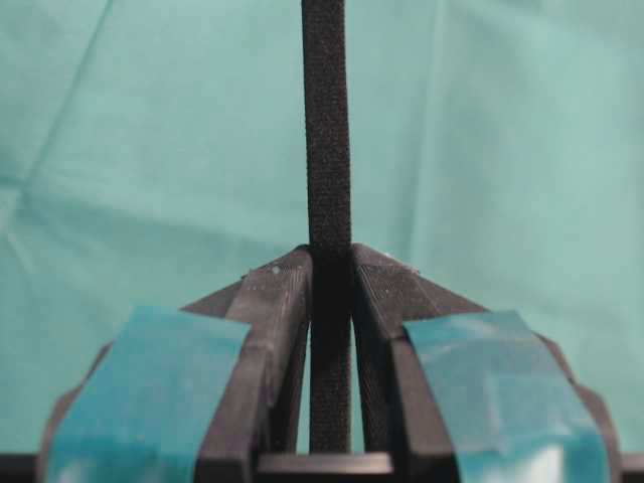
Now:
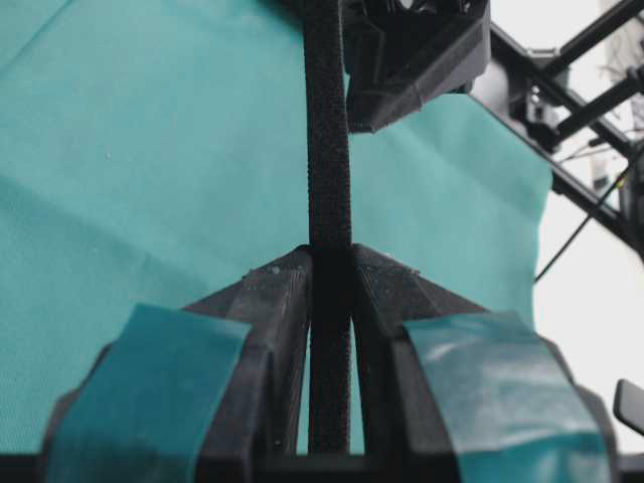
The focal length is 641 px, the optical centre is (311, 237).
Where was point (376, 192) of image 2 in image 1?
[463, 93]
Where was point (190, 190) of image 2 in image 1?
[264, 161]
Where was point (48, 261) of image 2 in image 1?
[149, 277]
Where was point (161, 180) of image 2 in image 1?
[233, 161]
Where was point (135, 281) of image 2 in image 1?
[234, 270]
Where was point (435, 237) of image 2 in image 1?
[542, 120]
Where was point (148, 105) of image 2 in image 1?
[201, 88]
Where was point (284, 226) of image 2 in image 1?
[369, 166]
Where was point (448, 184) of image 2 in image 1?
[545, 54]
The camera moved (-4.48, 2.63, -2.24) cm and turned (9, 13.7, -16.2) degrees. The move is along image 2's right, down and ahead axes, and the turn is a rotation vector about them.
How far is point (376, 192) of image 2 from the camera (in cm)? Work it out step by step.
Same point in image 1: (463, 93)
Lens distortion: small
With the camera's turn undone = (463, 93) rotated by (-9, -13.7, 16.2) degrees = (326, 222)
Parallax in x = 326 - 376 = -50 px
Pixels from centre = 326 - 311 = 15 px
Depth = (focal length * move right - pixels from centre * move ahead) / parallax = (641 * (-4.48) - 15 * (-2.24)) / (-50) = (-2871.68 - (-33.6)) / (-50) = -2838.08 / (-50) = 56.8 cm
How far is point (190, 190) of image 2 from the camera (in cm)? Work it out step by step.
Same point in image 1: (264, 161)
Lens distortion: small
With the camera's turn undone = (264, 161) rotated by (-9, -13.7, 16.2) degrees = (117, 227)
Parallax in x = 117 - 190 = -73 px
Pixels from centre = 117 - 311 = -194 px
Depth = (focal length * move right - pixels from centre * move ahead) / parallax = (641 * (-4.48) - (-194) * (-2.24)) / (-73) = (-2871.68 - 434.56) / (-73) = -3306.24 / (-73) = 45.3 cm
